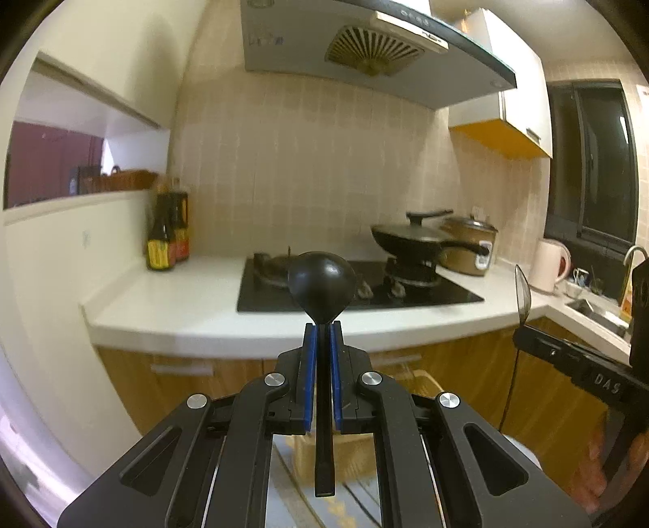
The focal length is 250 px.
Pixel [140, 400] lies at roughly 43.0 centimetres from the camera.
Comparing how far pixel [397, 405] and pixel [497, 415] are from the camera, the farther is pixel [497, 415].
Measured point to point, pixel [122, 310] and pixel [140, 400] are 23.4 centimetres apart.
In this image, the depth of pixel [439, 154] is roughly 103.2 centimetres.
Between pixel [204, 72] and pixel [476, 403], the greater distance from the camera belongs to pixel [476, 403].
The camera is separated from pixel [122, 310] by 42.0 centimetres.
The real-world distance between pixel [497, 415] and pixel [204, 72] is approximately 217.9 centimetres.
Straight-line distance, pixel [439, 154] to pixel [476, 403]: 115.1 centimetres.
